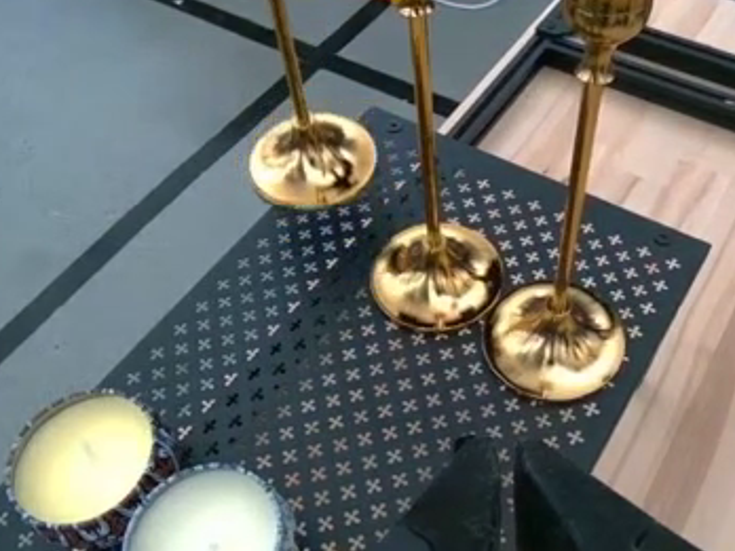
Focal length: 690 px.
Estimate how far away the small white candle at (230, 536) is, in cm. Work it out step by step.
Actual size ≈ 6.1 cm
Edge pixels: (127, 536), (288, 536)
Size in pixels = 288 − 127 = 161 px
Depth = focal length × actual size ÷ size in pixels = 690 × 6.1 ÷ 161 = 26.1 cm
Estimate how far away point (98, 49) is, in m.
2.027
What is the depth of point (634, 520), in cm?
7.5
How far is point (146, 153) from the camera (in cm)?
178.7
